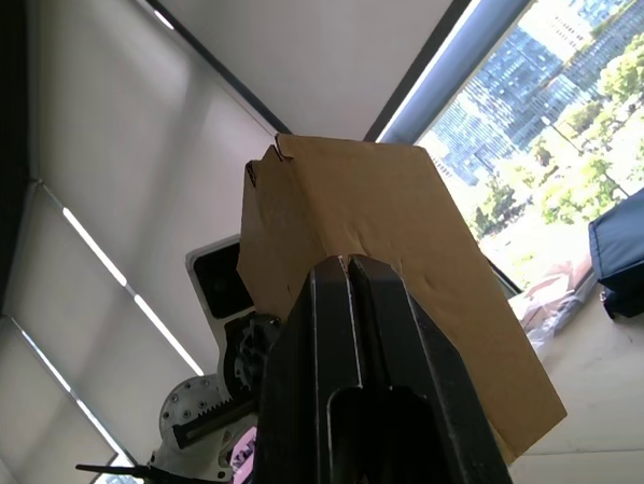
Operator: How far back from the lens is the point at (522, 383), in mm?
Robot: roughly 123mm
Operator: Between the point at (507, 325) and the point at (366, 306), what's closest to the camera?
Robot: the point at (366, 306)
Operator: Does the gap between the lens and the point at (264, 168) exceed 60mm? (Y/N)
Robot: Y
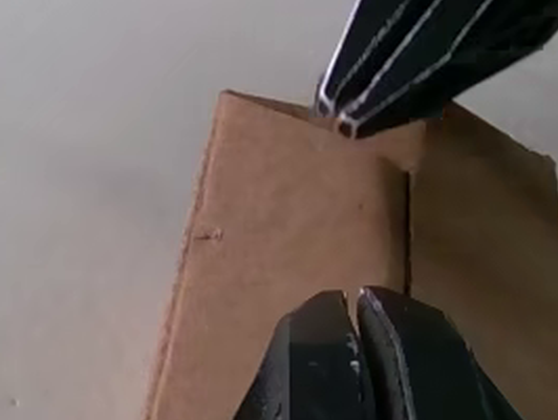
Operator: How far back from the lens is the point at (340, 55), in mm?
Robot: roughly 128mm
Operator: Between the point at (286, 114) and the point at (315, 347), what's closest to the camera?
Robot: the point at (315, 347)
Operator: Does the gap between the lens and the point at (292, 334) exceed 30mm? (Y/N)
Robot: Y
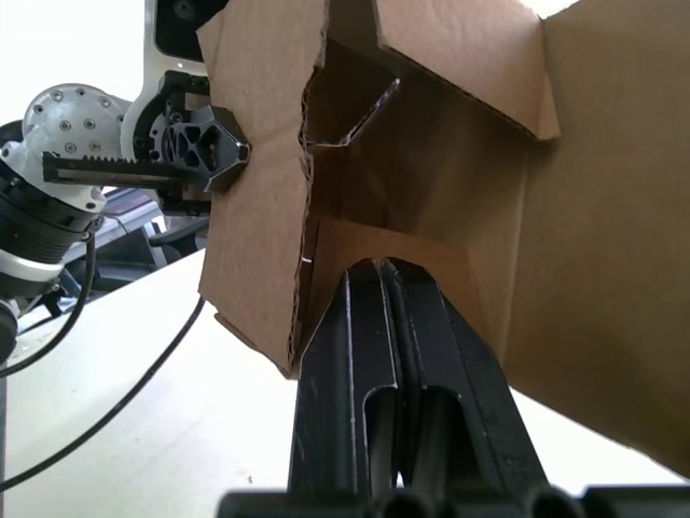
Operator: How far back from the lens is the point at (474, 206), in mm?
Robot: roughly 117mm
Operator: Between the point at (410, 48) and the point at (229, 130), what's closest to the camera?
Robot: the point at (410, 48)
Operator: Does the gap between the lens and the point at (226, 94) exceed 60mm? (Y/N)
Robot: Y
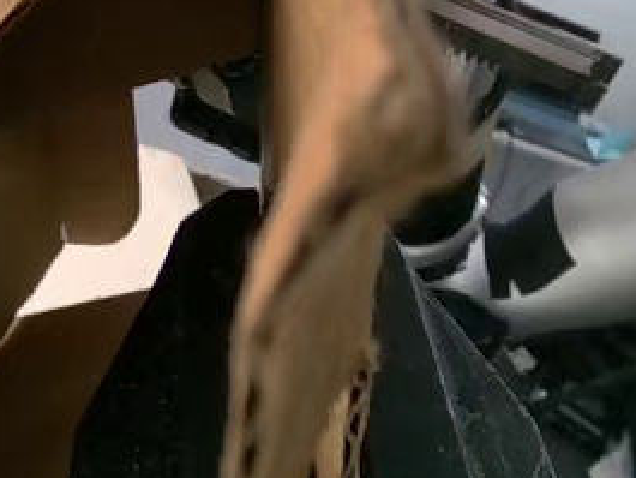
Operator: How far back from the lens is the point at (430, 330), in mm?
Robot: roughly 76mm
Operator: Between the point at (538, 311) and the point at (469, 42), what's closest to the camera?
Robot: the point at (469, 42)
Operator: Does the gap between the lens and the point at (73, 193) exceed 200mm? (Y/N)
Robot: N
